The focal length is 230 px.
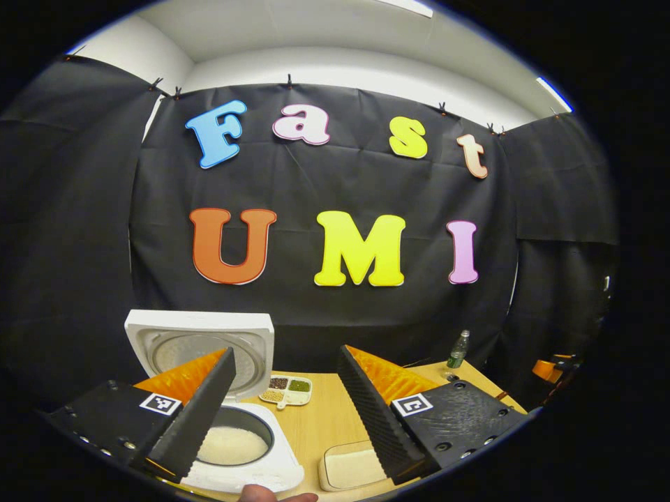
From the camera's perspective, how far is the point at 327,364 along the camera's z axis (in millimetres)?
772

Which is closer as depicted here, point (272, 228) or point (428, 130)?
point (272, 228)

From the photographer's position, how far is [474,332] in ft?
2.625

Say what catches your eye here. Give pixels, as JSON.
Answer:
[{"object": "white rice cooker", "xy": [243, 460]}]

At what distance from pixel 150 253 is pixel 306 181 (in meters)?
0.663

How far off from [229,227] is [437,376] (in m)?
0.977

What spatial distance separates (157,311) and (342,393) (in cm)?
59.1

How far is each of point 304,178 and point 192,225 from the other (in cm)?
45.7

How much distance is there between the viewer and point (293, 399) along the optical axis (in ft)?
1.634

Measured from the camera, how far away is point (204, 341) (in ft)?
0.833

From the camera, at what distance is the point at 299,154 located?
74.8 cm

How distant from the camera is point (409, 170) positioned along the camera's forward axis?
80.8cm

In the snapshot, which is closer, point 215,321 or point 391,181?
point 215,321

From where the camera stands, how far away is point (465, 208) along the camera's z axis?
0.832 meters

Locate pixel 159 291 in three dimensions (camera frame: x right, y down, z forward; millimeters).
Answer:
(-652, 175, 635)

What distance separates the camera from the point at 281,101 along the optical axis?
2.347 feet

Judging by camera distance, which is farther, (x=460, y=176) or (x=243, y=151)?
(x=460, y=176)

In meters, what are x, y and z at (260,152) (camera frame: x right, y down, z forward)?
(-0.260, -0.421, 0.720)
